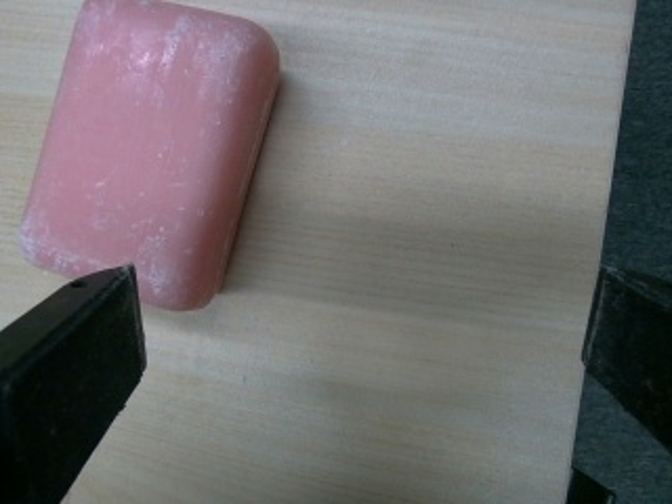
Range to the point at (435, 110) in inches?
5.2 in
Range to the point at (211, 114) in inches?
4.4 in
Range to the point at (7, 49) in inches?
5.9 in
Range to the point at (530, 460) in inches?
5.1 in
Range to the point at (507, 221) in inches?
5.1 in
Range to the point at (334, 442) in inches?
5.3 in
